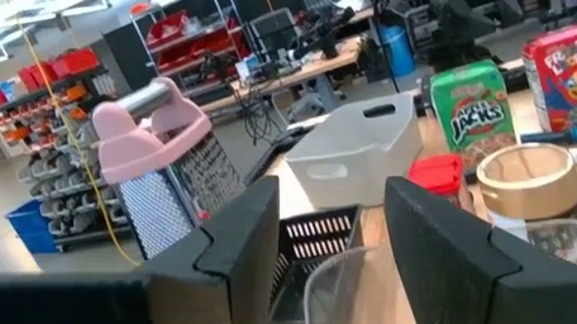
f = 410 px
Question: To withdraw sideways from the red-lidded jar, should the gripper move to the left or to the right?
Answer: left

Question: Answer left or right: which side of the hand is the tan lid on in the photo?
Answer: right

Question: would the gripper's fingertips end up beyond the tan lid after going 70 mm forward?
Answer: nope

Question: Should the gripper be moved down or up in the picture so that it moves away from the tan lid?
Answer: up

